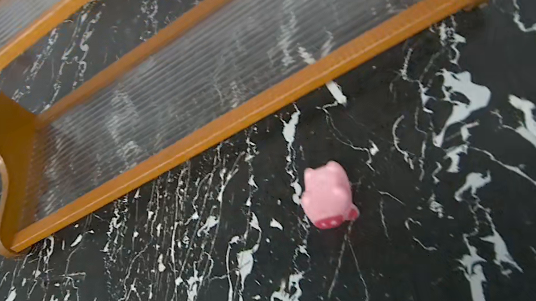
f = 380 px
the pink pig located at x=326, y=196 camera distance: 0.247m.
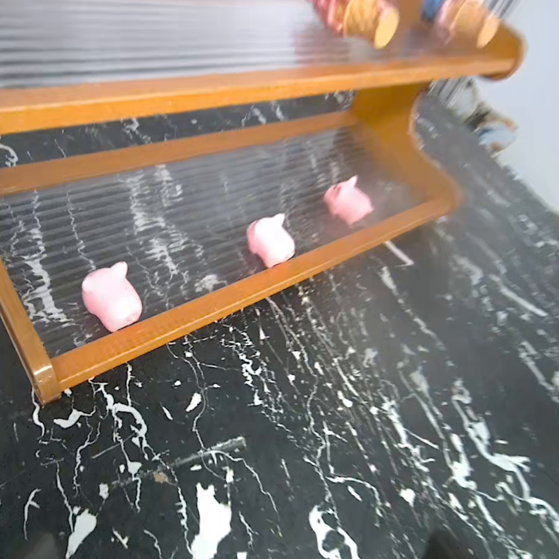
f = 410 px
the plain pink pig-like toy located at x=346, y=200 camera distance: 0.409m.
